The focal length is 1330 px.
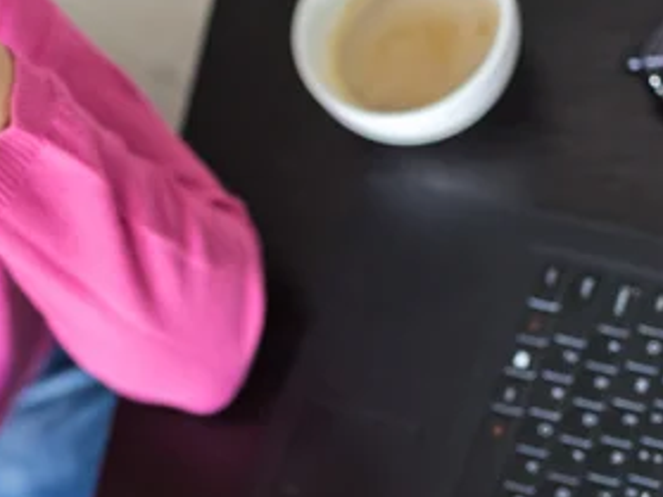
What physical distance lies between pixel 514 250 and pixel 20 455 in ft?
1.49

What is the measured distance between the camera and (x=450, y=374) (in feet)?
2.30

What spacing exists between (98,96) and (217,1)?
96 mm

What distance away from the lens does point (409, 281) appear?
2.37ft

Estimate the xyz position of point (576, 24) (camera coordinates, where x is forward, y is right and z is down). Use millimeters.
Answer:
(737, 131, -120)

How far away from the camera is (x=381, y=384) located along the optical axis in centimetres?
71

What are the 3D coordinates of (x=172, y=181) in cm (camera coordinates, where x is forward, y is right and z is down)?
(72, -9, -4)

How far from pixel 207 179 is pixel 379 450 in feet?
0.57

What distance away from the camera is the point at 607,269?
0.67 meters

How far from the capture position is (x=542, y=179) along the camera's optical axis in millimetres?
720

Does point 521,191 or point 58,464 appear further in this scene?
point 58,464

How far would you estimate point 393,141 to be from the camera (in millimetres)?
731

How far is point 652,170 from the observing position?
2.32 ft

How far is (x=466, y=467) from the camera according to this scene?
0.67m

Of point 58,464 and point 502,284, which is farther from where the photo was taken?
point 58,464

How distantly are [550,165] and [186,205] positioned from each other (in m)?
0.19

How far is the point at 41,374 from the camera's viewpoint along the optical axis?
0.96 meters

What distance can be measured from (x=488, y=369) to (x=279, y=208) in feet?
0.50

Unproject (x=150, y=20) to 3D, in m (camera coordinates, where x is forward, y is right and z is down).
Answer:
(1.08, -0.15, -0.19)

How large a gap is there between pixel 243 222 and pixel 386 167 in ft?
0.28
